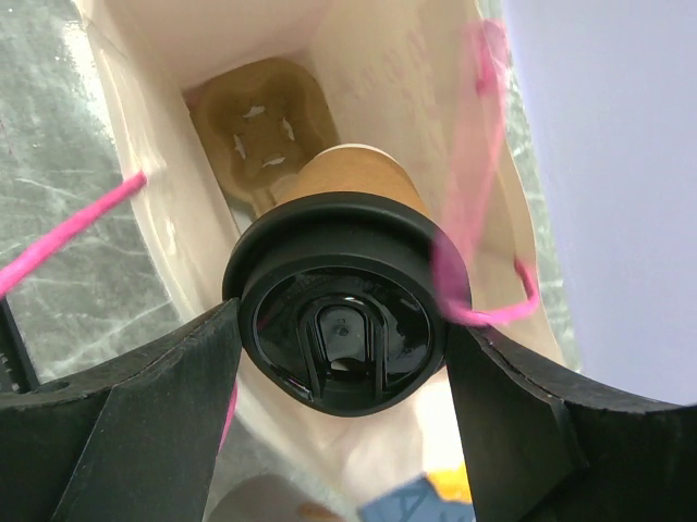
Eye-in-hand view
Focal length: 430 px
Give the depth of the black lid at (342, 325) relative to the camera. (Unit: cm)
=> 14.2 cm.
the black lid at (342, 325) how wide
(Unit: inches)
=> 2.4 in.
